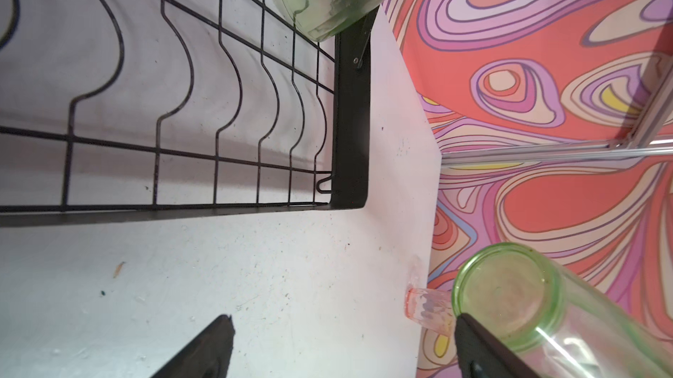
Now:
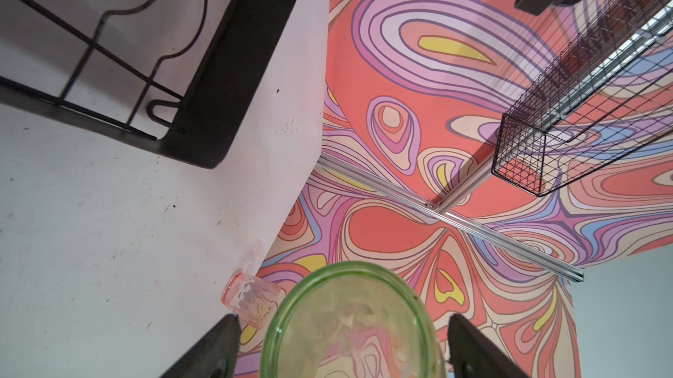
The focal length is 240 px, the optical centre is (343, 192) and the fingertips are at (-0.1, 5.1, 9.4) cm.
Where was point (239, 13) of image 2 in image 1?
[341, 100]
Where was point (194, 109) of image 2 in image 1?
[340, 175]
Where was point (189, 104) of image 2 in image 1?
[336, 173]
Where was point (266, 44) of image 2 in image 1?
[363, 104]
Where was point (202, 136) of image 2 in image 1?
[350, 189]
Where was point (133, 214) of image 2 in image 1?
[330, 255]
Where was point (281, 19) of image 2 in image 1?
[367, 84]
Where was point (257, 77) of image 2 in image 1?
[367, 129]
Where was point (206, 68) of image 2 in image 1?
[336, 146]
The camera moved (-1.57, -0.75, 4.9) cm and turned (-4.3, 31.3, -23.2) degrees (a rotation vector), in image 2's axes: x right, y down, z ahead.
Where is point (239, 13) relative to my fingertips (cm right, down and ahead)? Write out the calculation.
Same point in image 1: (341, 100)
Lens distortion: small, but non-square pixels can throw off triangulation
Depth by eye ≈ 19.6 cm
Right of the camera ≈ -8.5 cm
Down from the camera ≈ -13.7 cm
From the fingertips = (right, down, depth) − fingertips = (-8.5, -13.7, 19.6) − (-0.1, 5.1, 9.4) = (-8.4, -18.8, 10.2) cm
Would the fingertips close on that exact spot? no
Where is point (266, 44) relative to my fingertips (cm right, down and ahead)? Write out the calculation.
Same point in image 1: (363, 104)
Lens distortion: small, but non-square pixels can throw off triangulation
Depth by eye ≈ 19.5 cm
Right of the camera ≈ -6.3 cm
Down from the camera ≈ -11.3 cm
From the fingertips = (right, down, depth) − fingertips = (-6.3, -11.3, 19.5) − (-0.1, 5.1, 9.4) = (-6.2, -16.4, 10.1) cm
Would the fingertips close on that exact spot? no
